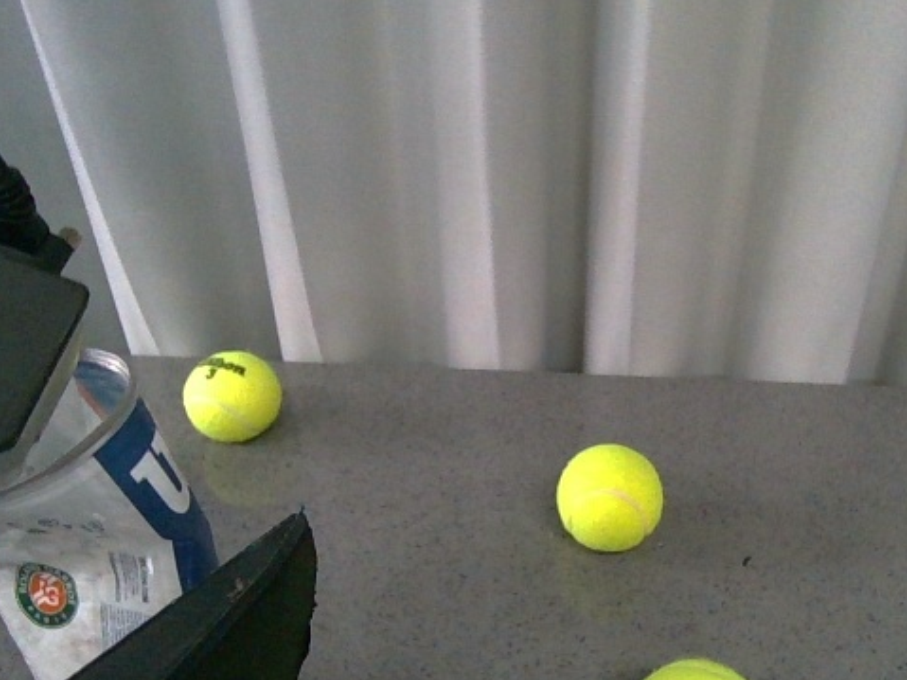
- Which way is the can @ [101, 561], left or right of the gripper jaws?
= left
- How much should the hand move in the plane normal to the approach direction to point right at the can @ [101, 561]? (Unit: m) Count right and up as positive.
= -0.166, -0.118
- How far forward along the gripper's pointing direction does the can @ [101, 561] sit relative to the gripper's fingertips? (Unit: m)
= 0.116
